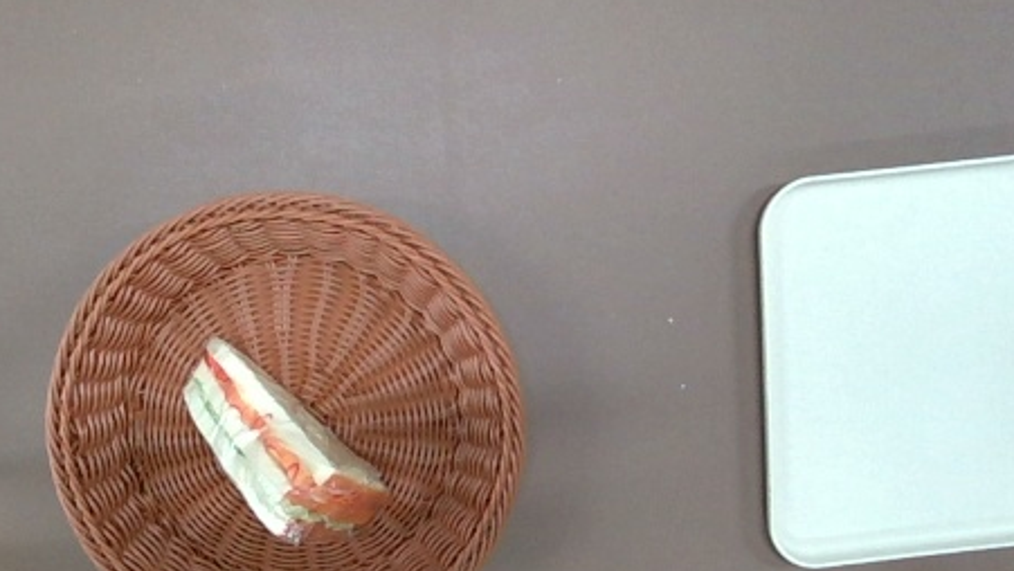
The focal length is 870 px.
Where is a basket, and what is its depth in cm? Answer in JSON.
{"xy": [115, 520], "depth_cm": 56.1}
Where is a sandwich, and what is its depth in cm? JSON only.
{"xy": [279, 441], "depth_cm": 48.4}
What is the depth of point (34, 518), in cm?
60.2
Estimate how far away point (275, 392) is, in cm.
52.1
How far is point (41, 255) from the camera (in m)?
0.570
